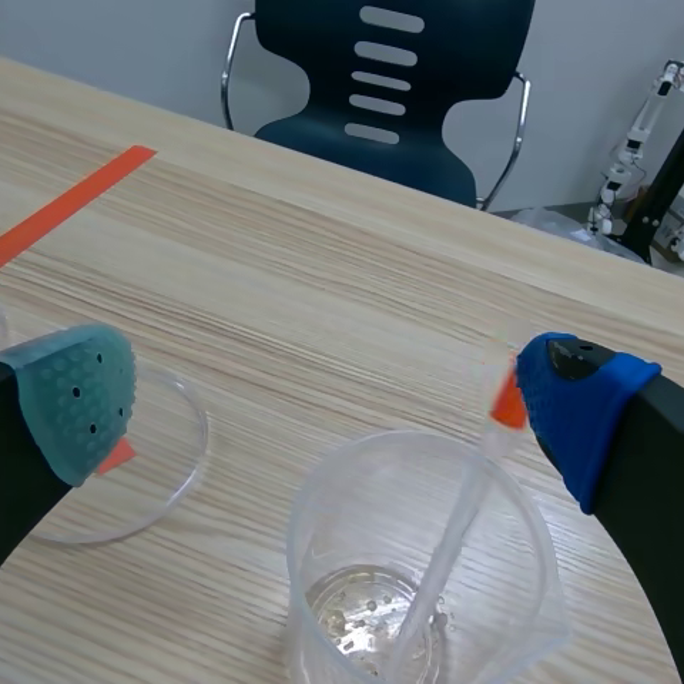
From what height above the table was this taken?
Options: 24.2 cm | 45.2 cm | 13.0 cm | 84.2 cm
24.2 cm
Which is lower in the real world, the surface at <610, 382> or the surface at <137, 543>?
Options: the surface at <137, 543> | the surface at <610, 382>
the surface at <137, 543>
